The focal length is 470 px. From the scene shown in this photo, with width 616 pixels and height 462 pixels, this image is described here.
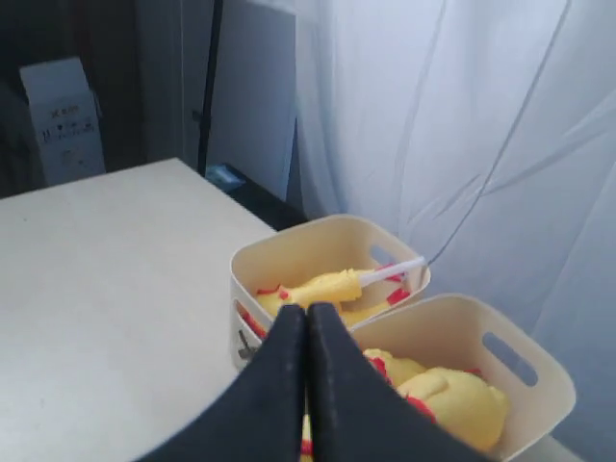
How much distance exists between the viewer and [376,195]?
36.76 inches

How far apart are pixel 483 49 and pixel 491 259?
320 mm

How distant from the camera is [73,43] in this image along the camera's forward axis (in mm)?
1559

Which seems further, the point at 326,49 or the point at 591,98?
the point at 326,49

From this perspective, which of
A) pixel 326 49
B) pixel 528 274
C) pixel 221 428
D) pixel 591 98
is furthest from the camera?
pixel 326 49

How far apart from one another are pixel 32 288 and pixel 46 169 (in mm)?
997

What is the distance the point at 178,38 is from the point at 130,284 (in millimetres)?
1049

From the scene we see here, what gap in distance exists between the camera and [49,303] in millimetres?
670

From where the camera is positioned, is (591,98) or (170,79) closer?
(591,98)

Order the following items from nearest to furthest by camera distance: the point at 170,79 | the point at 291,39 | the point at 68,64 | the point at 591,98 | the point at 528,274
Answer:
the point at 591,98 < the point at 528,274 < the point at 291,39 < the point at 68,64 < the point at 170,79

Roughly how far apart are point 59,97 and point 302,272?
3.819ft

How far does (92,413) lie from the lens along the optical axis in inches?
21.32

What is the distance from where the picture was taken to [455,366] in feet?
2.050

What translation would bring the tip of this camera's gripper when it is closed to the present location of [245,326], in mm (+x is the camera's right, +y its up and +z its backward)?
(-70, -104, -436)

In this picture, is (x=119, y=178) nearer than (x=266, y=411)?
No

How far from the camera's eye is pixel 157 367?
60.6 centimetres

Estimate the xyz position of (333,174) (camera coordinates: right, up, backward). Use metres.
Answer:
(0.060, 0.081, -1.050)

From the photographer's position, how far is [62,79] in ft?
4.769

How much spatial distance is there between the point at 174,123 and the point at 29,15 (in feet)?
1.734

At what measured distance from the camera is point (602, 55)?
0.562 metres

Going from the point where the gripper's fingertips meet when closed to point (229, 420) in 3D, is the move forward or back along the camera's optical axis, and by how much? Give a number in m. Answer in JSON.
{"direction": "back", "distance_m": 0.051}

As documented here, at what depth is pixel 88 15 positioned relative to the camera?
155.5 centimetres

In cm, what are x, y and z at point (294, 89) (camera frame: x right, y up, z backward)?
(-3.1, 29.8, -116.9)

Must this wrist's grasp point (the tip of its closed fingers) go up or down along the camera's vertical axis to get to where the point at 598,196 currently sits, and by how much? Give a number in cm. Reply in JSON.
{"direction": "up", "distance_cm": 5.0}

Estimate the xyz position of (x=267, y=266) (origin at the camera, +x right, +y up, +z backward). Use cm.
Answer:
(-5.3, -7.4, -63.2)

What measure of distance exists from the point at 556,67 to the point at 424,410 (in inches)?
17.84

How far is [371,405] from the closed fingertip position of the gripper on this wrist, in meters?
0.049
